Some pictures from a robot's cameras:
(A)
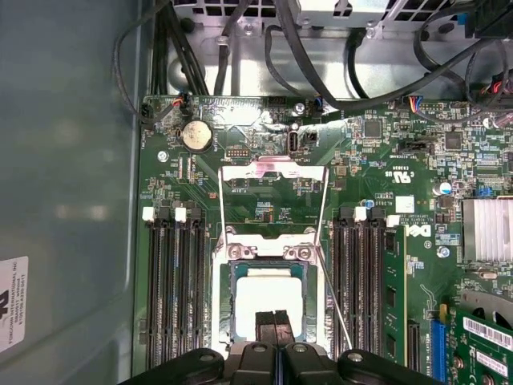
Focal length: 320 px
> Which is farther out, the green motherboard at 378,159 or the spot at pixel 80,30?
The more distant is the green motherboard at 378,159.
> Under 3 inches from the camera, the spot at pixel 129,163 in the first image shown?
no
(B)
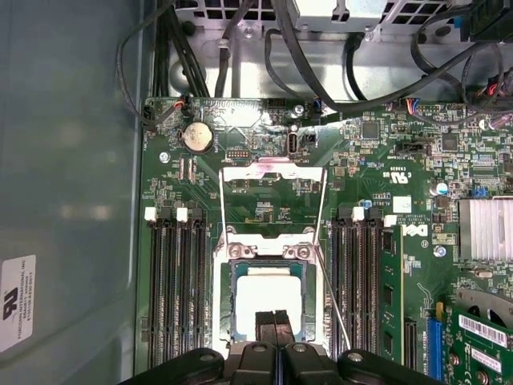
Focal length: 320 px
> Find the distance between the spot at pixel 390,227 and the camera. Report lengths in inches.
8.1 inches from the camera.
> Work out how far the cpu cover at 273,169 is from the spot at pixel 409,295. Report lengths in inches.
5.4 inches
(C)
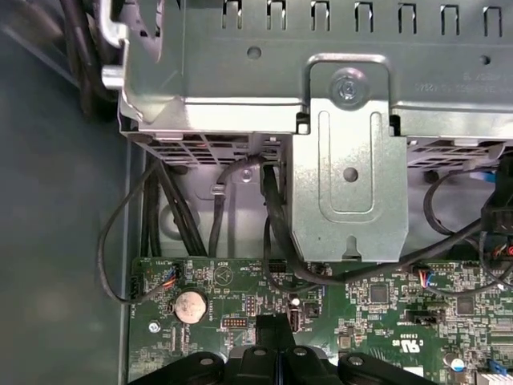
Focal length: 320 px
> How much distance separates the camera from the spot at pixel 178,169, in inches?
Around 8.8 inches.
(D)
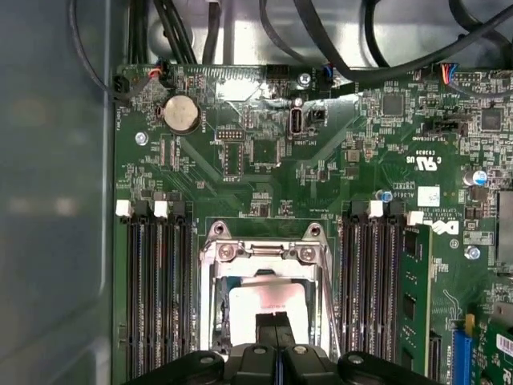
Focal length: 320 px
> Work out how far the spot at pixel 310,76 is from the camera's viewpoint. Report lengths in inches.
It's 7.3 inches away.
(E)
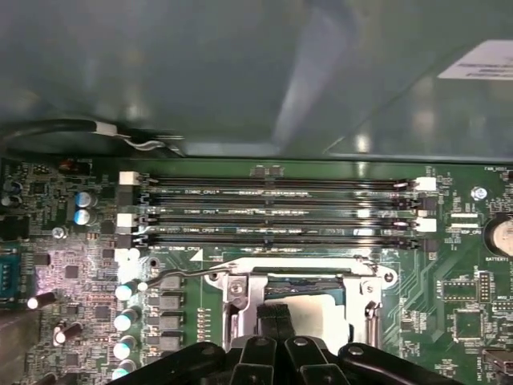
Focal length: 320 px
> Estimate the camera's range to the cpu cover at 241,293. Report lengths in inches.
It's about 6.4 inches away.
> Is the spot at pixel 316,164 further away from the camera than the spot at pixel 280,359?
yes
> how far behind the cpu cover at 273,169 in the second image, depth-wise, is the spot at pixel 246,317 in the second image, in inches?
1.4 inches.
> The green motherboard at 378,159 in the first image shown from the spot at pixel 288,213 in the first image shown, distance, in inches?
It's about 2.9 inches.
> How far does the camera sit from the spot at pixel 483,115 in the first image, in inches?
Somewhere near 8.8 inches.
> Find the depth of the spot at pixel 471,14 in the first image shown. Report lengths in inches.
The depth is 7.1 inches.
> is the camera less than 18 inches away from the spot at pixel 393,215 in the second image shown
yes
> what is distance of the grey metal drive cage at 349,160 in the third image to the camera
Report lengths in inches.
I'd estimate 5.2 inches.
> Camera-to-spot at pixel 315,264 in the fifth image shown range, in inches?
Somewhere near 6.7 inches.
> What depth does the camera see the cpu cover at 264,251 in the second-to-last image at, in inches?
The cpu cover at 264,251 in the second-to-last image sits about 7.1 inches away.
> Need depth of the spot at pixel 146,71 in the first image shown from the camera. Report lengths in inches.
The spot at pixel 146,71 in the first image shown sits about 9.2 inches away.
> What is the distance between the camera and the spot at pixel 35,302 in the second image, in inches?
Approximately 4.7 inches.
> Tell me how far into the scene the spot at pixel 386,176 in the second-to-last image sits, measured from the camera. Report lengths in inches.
It's about 7.3 inches away.
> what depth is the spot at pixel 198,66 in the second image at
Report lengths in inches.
The spot at pixel 198,66 in the second image sits about 9.4 inches away.
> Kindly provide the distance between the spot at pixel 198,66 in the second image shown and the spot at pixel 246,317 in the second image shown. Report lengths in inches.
Looks like 7.2 inches.
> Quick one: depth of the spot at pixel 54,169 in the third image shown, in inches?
Approximately 5.2 inches.
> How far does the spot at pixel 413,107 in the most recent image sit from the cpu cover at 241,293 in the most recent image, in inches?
Just about 4.6 inches.
